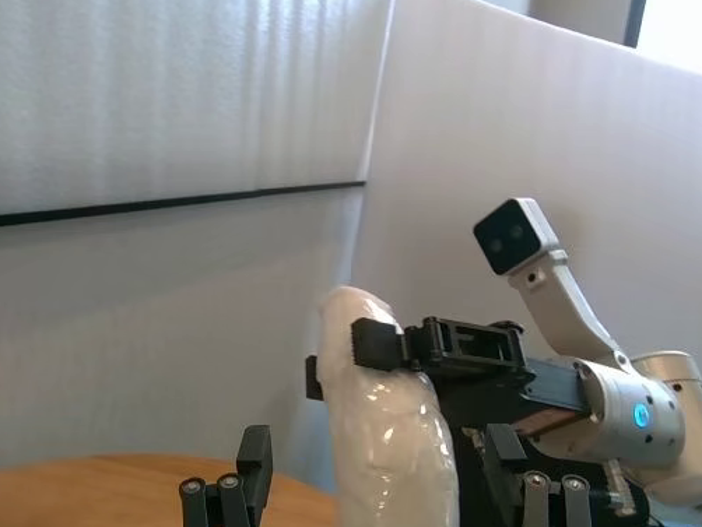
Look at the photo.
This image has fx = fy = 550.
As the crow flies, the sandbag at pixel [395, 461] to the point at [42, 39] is 0.540 meters.
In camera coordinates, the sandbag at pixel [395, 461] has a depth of 0.174 meters.
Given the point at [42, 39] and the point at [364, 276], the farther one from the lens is the point at [364, 276].
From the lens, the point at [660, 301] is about 1.158 meters away.
